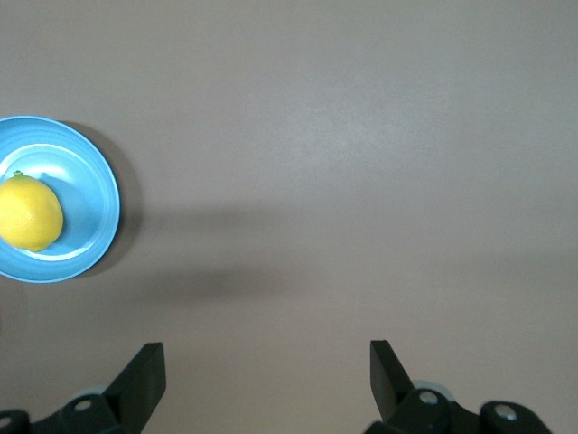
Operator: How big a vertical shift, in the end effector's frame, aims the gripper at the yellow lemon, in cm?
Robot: 4.1 cm up
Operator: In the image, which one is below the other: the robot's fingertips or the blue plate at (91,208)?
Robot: the robot's fingertips
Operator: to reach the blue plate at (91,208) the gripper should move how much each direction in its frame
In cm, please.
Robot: 23.2 cm left, 4.1 cm up and 27.2 cm forward
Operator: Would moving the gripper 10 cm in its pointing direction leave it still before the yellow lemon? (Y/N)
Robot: Y
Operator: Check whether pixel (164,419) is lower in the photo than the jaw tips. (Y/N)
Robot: Y
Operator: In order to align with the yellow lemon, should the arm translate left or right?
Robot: left
